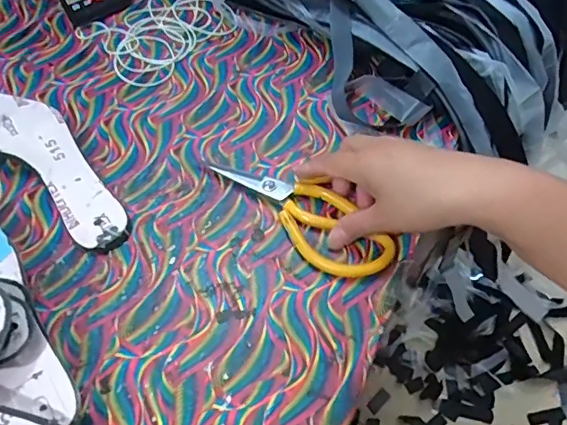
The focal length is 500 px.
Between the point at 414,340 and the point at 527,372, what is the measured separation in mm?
236

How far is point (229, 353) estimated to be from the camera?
14.53 inches

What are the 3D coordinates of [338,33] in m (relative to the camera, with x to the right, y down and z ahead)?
(0.057, -0.185, 0.518)

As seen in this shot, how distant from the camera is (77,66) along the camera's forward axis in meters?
0.55

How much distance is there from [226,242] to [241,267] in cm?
2.8

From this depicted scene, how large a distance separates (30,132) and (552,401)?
1026 mm

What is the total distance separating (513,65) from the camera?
0.50m

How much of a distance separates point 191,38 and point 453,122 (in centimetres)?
30.2

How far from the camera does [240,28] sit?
22.90 inches

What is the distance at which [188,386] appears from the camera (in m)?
0.36

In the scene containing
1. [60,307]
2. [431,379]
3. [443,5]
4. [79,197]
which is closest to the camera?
[60,307]

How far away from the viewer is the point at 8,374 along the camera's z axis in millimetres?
344

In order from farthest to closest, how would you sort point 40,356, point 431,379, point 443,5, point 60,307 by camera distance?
point 431,379
point 443,5
point 60,307
point 40,356

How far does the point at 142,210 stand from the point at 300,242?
0.14 metres

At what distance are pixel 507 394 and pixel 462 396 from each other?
0.296 ft

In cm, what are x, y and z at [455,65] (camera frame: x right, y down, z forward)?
(16.6, -14.2, 47.8)

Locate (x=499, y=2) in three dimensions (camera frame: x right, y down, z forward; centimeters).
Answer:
(23.2, -22.7, 53.2)

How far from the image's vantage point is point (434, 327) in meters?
1.06

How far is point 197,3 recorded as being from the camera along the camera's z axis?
1.996 feet

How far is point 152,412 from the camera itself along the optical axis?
34.9 cm

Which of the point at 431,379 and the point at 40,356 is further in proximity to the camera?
the point at 431,379

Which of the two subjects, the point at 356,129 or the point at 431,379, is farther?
the point at 431,379

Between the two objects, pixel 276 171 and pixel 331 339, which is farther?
pixel 276 171
